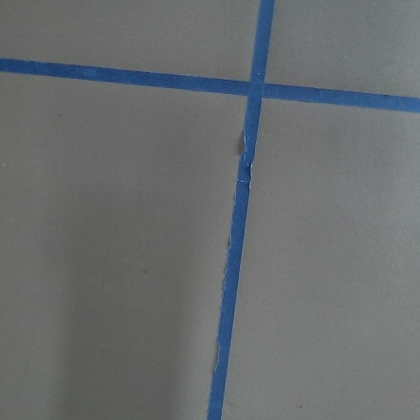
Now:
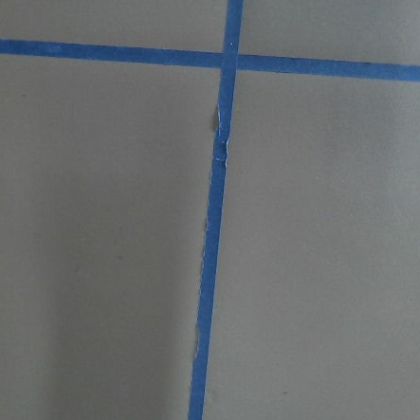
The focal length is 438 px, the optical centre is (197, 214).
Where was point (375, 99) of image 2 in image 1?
[393, 129]
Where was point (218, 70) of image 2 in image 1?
[245, 98]
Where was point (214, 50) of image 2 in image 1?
[242, 79]
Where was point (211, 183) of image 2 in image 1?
[235, 203]
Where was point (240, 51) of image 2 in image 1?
[266, 81]
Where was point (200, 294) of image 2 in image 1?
[221, 309]
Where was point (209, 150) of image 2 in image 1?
[234, 172]
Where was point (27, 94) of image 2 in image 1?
[62, 114]
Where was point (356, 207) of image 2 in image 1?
[372, 230]
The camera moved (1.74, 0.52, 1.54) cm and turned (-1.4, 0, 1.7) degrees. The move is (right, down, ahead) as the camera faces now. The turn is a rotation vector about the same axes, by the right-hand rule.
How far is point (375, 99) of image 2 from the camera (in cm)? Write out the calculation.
Match in image 1: (393, 129)
Lens distortion: small
Corrected for the turn = (393, 129) rotated by (1.4, 0, -1.7) degrees = (391, 112)
Shift in x = 391 − 375 = 16 px
Pixels from centre = 391 − 197 = 194 px
Depth = (focal length × move right − pixels from centre × move ahead) / shift = (438 × 1.74 − 194 × 1.54) / 16 = (762.12 − 298.76) / 16 = 463.36 / 16 = 29.0 cm
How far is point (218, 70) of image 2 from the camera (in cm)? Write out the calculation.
Match in image 1: (245, 98)
Lens distortion: small
Corrected for the turn = (245, 98) rotated by (1.4, 0, -1.7) degrees = (242, 85)
Shift in x = 242 − 218 = 24 px
Pixels from centre = 242 − 197 = 45 px
Depth = (focal length × move right − pixels from centre × move ahead) / shift = (438 × 1.74 − 45 × 1.54) / 24 = (762.12 − 69.3) / 24 = 692.82 / 24 = 28.9 cm
